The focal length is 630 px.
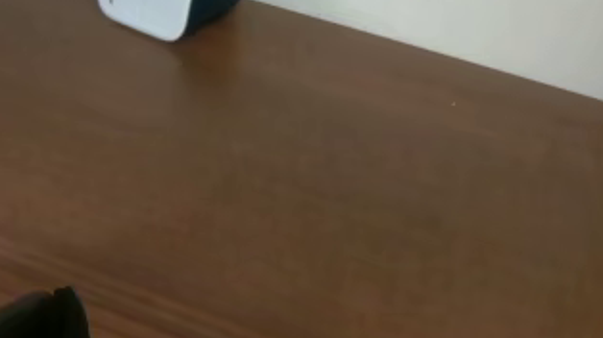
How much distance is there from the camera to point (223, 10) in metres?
0.590

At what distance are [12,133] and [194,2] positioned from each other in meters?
0.184

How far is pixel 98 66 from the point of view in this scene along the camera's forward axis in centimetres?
48.5

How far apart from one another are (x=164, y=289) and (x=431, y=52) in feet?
1.267

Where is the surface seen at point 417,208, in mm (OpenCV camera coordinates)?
(76, 25, 404)

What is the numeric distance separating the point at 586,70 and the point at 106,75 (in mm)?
433

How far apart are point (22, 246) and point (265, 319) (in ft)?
0.417

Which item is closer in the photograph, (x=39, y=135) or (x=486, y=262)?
(x=486, y=262)

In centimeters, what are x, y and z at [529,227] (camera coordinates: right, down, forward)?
(15.2, 3.9, 40.7)

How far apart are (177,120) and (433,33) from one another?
0.936 feet

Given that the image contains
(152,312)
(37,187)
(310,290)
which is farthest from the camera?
(37,187)

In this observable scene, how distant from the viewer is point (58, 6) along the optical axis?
1.813 feet

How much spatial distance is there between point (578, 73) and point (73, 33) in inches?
18.07

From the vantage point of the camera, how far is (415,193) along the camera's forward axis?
417 mm

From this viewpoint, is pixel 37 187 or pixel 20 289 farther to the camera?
pixel 37 187

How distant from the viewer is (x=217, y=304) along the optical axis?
0.320 meters

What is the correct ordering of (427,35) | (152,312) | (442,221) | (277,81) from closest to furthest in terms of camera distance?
(152,312)
(442,221)
(277,81)
(427,35)

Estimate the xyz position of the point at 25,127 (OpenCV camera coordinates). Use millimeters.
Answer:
(-170, -27, 410)

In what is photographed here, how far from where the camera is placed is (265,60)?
0.538 meters

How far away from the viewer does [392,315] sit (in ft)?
1.079

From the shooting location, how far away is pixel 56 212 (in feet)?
1.164

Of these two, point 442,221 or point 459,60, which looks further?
point 459,60

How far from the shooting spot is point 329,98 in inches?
19.69
